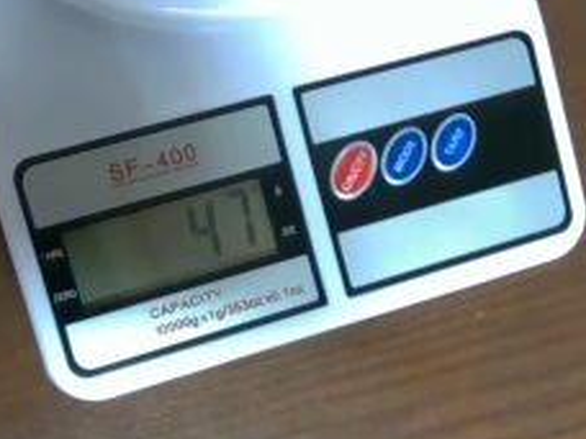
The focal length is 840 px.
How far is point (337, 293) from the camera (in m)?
0.21
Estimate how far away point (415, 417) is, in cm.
23.0
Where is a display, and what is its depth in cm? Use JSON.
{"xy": [196, 234], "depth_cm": 20.8}
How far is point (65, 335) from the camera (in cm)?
20.4
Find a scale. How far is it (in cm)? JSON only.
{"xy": [271, 116], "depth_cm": 21.0}
